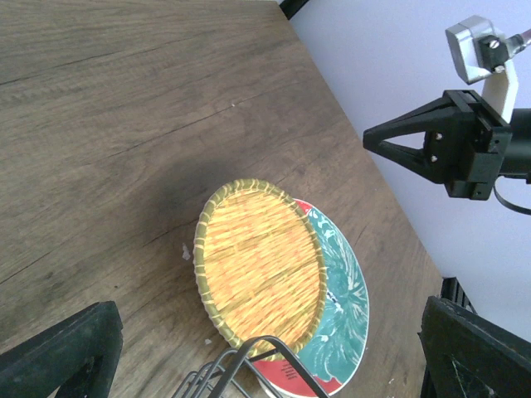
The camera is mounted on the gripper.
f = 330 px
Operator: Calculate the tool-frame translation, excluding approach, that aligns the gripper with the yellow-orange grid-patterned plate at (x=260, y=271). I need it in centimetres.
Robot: It's 0.9 cm left and 12.9 cm down.
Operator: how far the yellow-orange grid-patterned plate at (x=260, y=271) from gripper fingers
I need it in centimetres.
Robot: Estimated at 23.4 cm.
